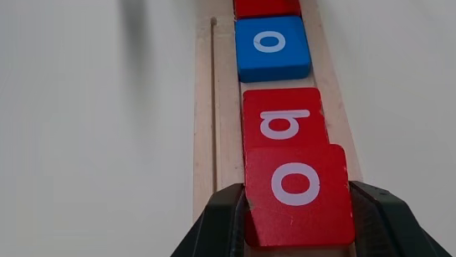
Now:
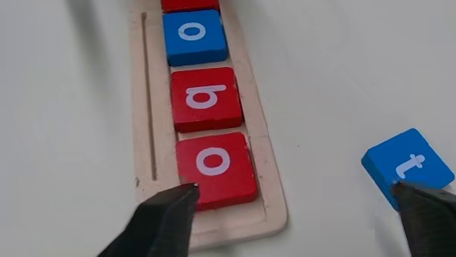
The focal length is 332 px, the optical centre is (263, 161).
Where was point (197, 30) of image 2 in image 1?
[276, 40]
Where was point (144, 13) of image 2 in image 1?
[213, 19]
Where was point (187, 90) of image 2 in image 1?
[262, 115]
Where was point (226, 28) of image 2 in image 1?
[309, 40]
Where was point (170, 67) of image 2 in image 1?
[241, 84]
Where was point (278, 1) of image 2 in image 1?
[369, 8]
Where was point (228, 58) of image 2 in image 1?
[310, 75]
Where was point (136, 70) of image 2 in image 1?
[201, 86]
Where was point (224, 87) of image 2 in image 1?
[308, 113]
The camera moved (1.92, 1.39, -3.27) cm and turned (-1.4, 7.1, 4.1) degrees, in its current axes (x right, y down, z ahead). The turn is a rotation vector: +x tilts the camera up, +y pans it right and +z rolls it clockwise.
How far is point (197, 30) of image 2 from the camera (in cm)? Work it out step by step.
Same point in image 1: (276, 40)
Lens distortion: small
Corrected for the turn = (276, 40) rotated by (1.4, -7.1, -4.1) degrees = (226, 31)
Shift in x = 226 - 197 = 29 px
Pixels from centre = 226 - 263 = -37 px
Depth = (focal length * move right - pixels from centre * move ahead) / shift = (332 * 1.92 - (-37) * (-3.27)) / 29 = (637.44 - 120.99) / 29 = 516.45 / 29 = 17.8 cm
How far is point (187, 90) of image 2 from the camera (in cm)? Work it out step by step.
Same point in image 1: (262, 115)
Lens distortion: small
Corrected for the turn = (262, 115) rotated by (1.4, -7.1, -4.1) degrees = (217, 108)
Shift in x = 217 - 187 = 30 px
Pixels from centre = 217 - 263 = -46 px
Depth = (focal length * move right - pixels from centre * move ahead) / shift = (332 * 1.92 - (-46) * (-3.27)) / 30 = (637.44 - 150.42) / 30 = 487.02 / 30 = 16.2 cm
